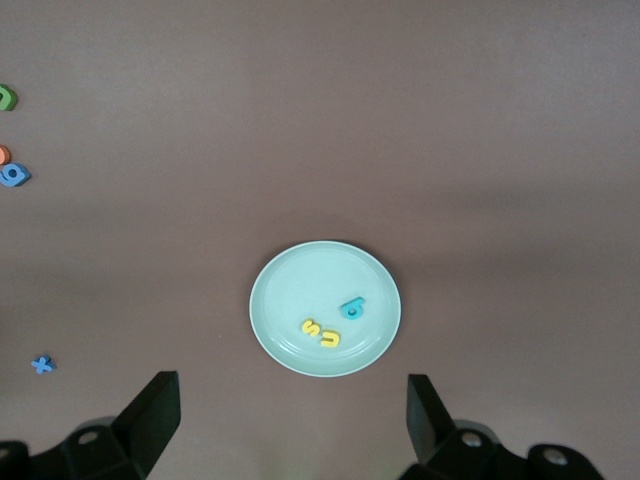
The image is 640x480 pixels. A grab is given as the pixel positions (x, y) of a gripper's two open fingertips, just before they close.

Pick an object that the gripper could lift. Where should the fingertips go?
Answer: [[350, 263], [358, 236]]

